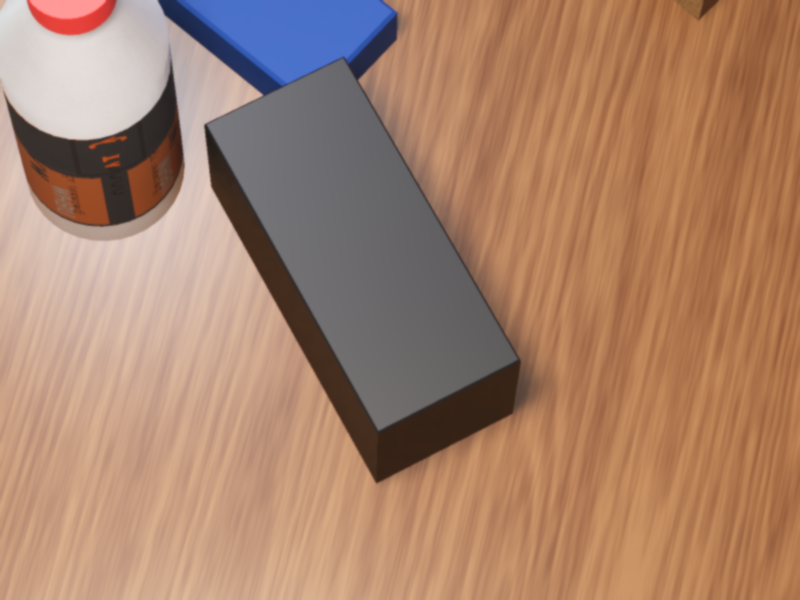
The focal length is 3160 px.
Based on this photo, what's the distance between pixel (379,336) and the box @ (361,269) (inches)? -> 1.0
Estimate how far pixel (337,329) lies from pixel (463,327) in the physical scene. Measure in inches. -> 1.7
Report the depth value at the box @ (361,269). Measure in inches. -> 43.3
